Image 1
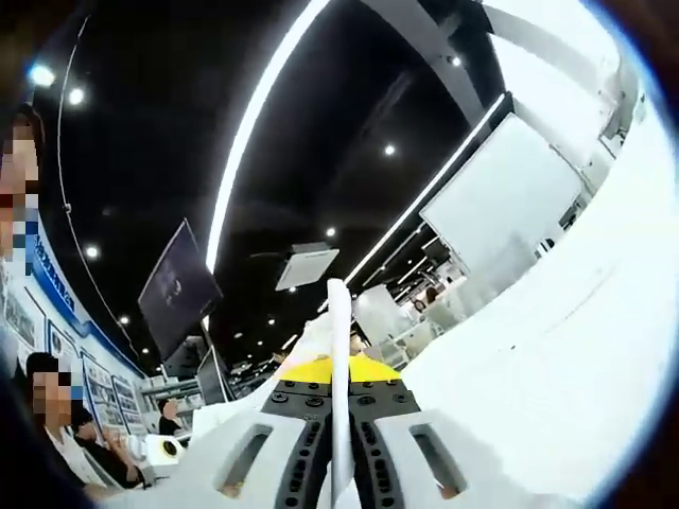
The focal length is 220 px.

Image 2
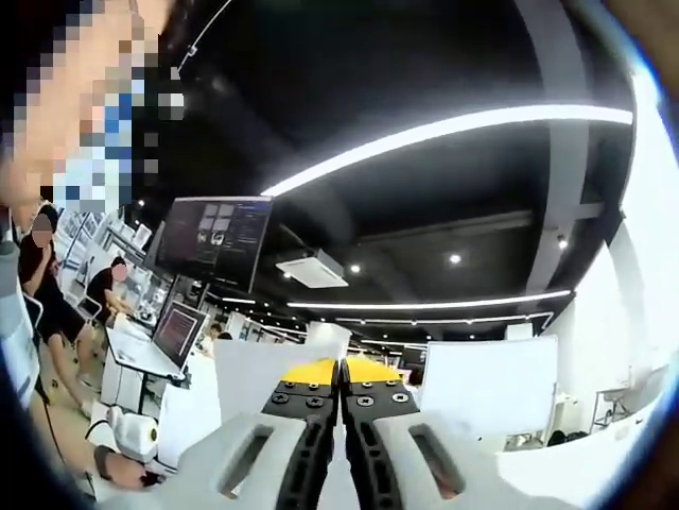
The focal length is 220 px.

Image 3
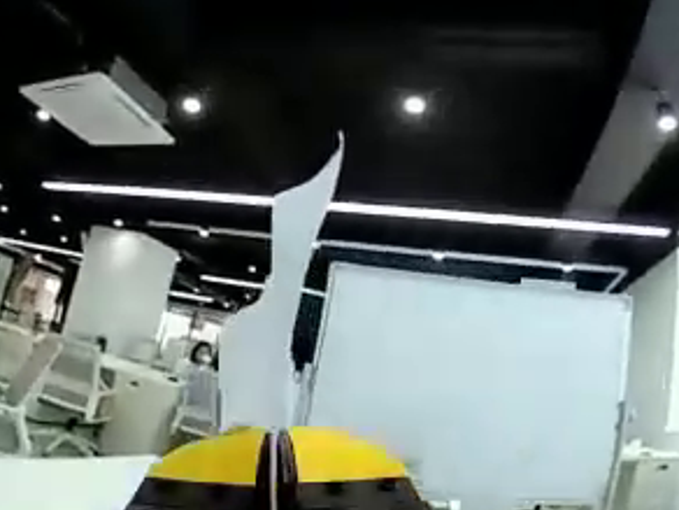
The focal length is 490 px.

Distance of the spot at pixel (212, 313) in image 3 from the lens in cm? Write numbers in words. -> four hundred fifty-two centimetres
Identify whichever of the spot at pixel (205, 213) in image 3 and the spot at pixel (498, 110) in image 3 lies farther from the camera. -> the spot at pixel (205, 213) in image 3
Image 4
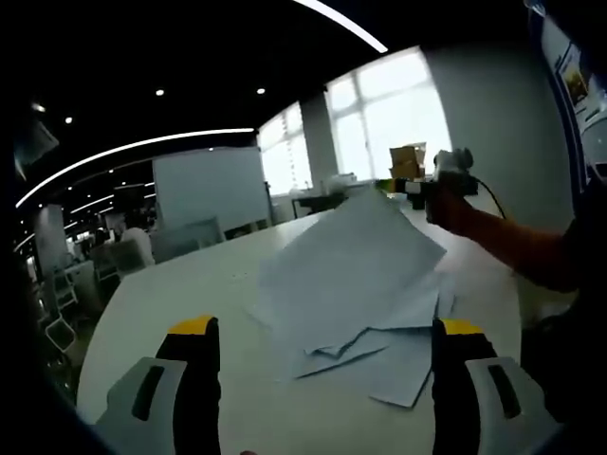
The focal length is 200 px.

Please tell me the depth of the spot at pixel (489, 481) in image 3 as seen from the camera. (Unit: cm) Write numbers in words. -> one hundred eighteen centimetres
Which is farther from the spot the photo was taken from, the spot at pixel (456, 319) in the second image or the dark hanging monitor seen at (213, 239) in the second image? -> the spot at pixel (456, 319) in the second image
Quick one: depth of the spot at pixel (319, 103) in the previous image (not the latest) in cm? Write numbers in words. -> three hundred thirty-seven centimetres
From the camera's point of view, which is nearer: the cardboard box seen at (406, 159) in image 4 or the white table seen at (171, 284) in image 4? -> the white table
